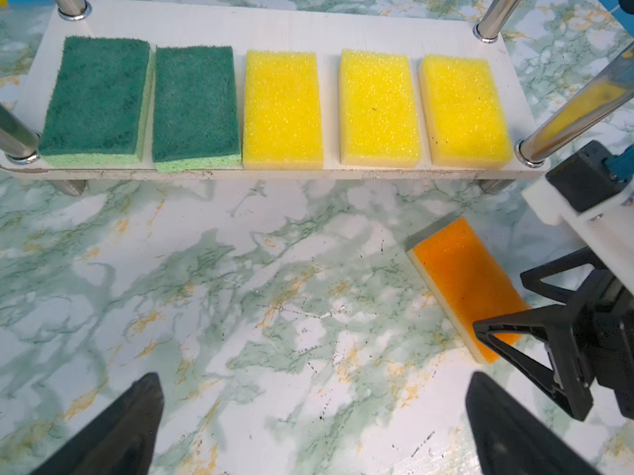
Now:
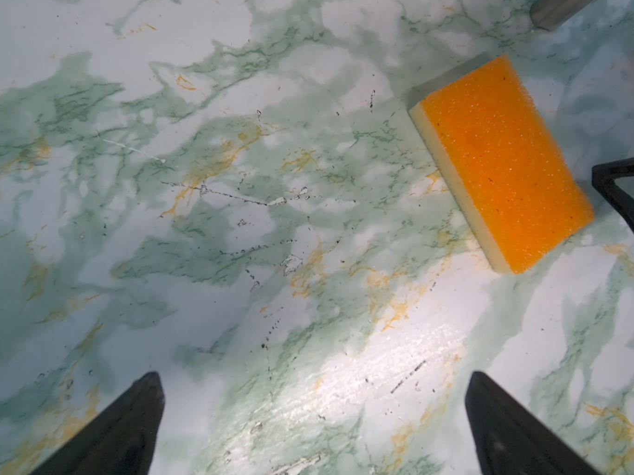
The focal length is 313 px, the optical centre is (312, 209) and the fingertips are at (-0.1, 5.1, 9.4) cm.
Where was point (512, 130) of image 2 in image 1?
[473, 265]
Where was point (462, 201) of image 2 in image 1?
[447, 312]
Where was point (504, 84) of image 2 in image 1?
[464, 235]
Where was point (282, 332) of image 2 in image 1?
[333, 407]
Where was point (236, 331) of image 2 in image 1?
[303, 407]
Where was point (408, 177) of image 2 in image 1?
[409, 296]
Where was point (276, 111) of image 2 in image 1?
[323, 256]
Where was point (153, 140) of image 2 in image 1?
[251, 279]
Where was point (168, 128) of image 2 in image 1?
[260, 271]
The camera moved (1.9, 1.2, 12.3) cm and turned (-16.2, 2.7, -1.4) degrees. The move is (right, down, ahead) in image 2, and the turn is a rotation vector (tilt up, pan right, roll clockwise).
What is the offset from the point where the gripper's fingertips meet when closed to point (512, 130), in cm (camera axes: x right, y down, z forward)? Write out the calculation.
Match in image 1: (473, 265)
Lens distortion: small
Corrected for the turn = (473, 265) rotated by (16.2, -2.7, 1.4) degrees = (453, 179)
Disparity in x = 453 - 512 = -59 px
Pixels from centre = 453 - 312 = 141 px
Depth = (focal length * move right - pixels from centre * move ahead) / disparity = (313 * 1.9 - 141 * 12.3) / (-59) = (594.7 - 1734.3) / (-59) = -1139.6 / (-59) = 19.3 cm
Right of the camera: about 12.3 cm
Down from the camera: about -4.6 cm
From the fingertips = (right, down, depth) - fingertips = (12.3, -4.6, 19.3) - (-0.1, 5.1, 9.4) = (12.4, -9.7, 9.9) cm
Between the fingers? no
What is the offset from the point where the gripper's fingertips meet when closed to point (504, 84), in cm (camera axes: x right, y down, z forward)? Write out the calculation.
Match in image 1: (464, 235)
Lens distortion: small, but non-square pixels can throw off triangulation
Estimated depth: about 20.2 cm
Right of the camera: about 12.4 cm
Down from the camera: about -7.5 cm
From the fingertips = (right, down, depth) - fingertips = (12.4, -7.5, 20.2) - (-0.1, 5.1, 9.4) = (12.5, -12.6, 10.8) cm
Between the fingers? no
